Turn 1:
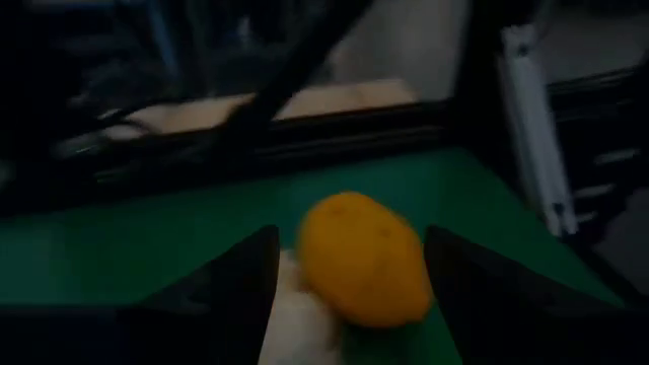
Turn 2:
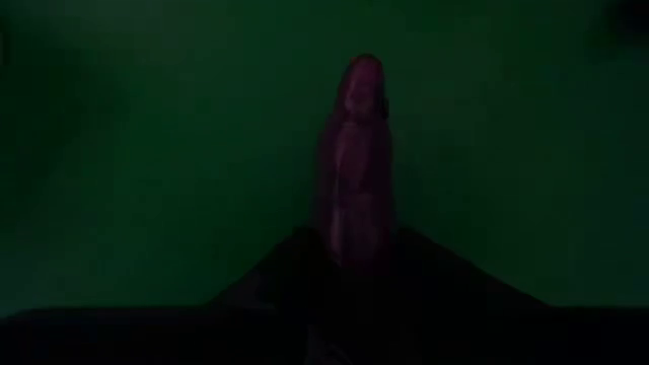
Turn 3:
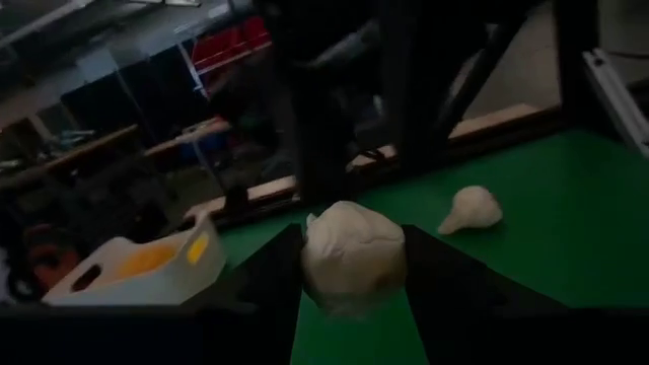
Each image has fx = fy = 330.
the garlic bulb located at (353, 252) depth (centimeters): 10
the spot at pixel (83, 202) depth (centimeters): 286
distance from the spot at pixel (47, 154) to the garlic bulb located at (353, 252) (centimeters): 385
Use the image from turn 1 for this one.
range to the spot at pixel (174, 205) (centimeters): 25
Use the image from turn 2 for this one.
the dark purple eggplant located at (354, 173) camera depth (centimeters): 10
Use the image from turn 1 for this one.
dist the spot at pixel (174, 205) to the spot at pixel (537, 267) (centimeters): 25
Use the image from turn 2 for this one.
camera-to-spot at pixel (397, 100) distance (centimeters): 14
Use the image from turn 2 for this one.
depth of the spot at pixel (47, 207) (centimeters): 15
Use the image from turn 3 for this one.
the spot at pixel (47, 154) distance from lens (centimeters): 296
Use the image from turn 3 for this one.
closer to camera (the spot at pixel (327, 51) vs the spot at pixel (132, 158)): spot at pixel (327, 51)
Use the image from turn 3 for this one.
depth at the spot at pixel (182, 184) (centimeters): 313
